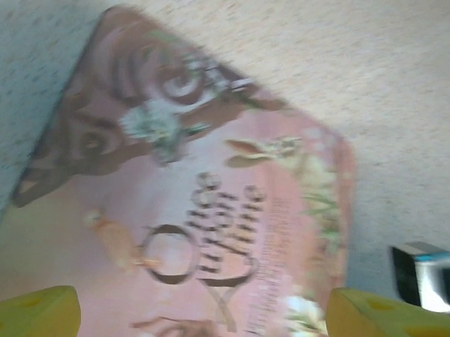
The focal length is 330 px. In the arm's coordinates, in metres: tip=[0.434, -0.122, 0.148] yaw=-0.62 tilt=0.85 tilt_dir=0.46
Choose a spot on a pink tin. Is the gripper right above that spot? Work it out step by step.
Pink tin: pixel (207, 236)
Spot straight below the gripper: (145, 292)
Error right in the image ≈ 0.030 m
Error up in the image ≈ 0.025 m
Image right, in the arm's axes = (cos(yaw), sin(yaw)) = (cos(-0.62), sin(-0.62)) = (0.814, -0.581)
Image up, in the arm's axes = (-sin(yaw), cos(yaw)) = (0.581, 0.814)
Move = error right × image right + error up × image up = 0.030 × (0.814, -0.581) + 0.025 × (0.581, 0.814) = (0.039, 0.003) m
Goal = tip + move = (0.434, -0.122) + (0.039, 0.003) = (0.473, -0.119) m
Length of the move = √(0.039² + 0.003²) = 0.039 m
Lined up (within 0.02 m)? 0.039 ≥ 0.02, so no
